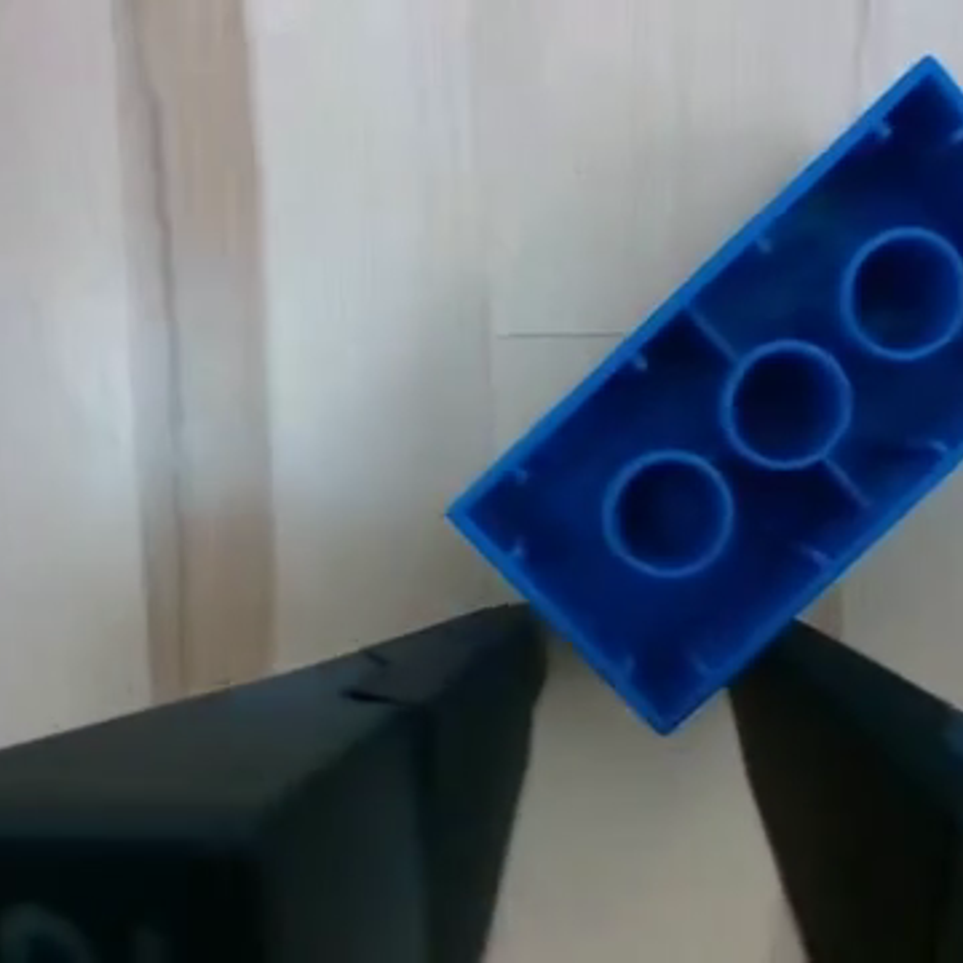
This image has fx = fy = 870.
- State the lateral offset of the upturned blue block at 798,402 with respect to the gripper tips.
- Right 0.013 metres
